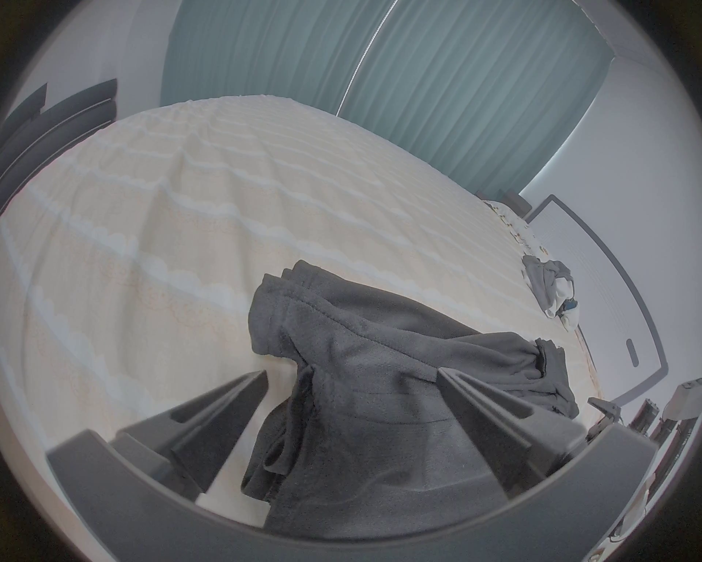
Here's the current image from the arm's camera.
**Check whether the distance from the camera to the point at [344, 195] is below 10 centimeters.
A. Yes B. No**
B

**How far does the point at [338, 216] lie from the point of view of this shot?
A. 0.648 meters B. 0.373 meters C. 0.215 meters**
C

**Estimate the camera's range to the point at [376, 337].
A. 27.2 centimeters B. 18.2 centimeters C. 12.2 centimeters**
C

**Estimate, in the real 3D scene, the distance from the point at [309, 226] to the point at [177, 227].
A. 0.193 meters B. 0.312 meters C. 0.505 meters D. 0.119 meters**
D

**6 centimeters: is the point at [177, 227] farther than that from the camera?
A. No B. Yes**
B

